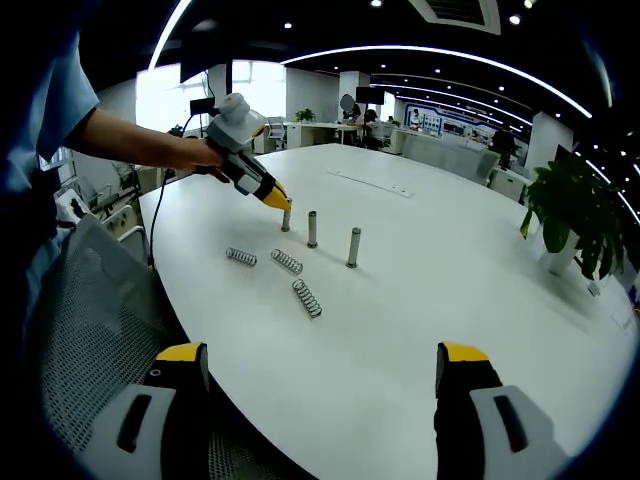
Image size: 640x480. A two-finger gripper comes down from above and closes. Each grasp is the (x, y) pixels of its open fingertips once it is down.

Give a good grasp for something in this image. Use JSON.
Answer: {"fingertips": [[223, 268], [254, 247]]}

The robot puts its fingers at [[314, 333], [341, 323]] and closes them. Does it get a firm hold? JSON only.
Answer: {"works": false, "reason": "misses"}

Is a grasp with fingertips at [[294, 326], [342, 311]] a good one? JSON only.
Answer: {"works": false, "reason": "slips"}

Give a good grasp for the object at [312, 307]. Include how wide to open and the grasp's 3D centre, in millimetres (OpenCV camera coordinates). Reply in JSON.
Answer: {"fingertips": [[291, 304], [319, 293]], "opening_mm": 36, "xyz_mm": [-21, 60, 243]}

